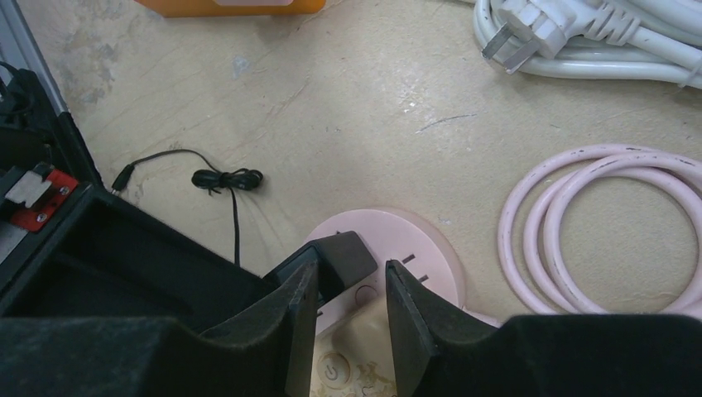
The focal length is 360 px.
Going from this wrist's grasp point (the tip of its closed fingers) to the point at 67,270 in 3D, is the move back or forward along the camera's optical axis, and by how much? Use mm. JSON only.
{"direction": "back", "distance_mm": 31}

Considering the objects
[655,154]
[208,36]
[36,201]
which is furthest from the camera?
[208,36]

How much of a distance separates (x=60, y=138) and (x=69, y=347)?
1.330 ft

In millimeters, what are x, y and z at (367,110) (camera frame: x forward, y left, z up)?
(229, -7, 59)

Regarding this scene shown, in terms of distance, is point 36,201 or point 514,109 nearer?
point 36,201

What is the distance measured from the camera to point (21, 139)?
1.038ft

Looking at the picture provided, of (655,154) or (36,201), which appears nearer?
(36,201)

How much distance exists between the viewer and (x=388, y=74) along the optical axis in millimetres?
223

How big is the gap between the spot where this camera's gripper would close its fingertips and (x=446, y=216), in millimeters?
85

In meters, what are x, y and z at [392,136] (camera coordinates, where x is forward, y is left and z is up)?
(0.223, -0.022, 0.041)

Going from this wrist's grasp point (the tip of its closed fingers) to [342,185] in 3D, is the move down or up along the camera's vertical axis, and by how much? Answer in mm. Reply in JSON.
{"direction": "up", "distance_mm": 38}

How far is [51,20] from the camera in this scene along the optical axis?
357 millimetres

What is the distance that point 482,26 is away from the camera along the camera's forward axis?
18.7 centimetres

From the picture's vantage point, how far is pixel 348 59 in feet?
0.767

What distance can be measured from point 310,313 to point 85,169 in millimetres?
336

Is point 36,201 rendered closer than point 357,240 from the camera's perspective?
Yes

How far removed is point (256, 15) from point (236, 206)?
0.141 metres

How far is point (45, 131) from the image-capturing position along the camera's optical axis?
34.0 centimetres

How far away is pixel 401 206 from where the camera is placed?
0.222 m

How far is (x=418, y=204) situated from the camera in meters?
0.218

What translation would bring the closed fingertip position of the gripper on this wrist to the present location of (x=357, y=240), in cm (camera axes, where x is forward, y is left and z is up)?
(5.0, -0.2, 0.6)

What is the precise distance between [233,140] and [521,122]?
7.84 inches

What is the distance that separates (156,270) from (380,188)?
134mm

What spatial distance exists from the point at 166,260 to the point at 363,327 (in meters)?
0.080

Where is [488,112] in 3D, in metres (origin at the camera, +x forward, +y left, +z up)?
(0.202, -0.073, 0.051)

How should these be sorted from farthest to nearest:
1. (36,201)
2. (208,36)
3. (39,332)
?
1. (208,36)
2. (36,201)
3. (39,332)

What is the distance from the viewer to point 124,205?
4.74 inches
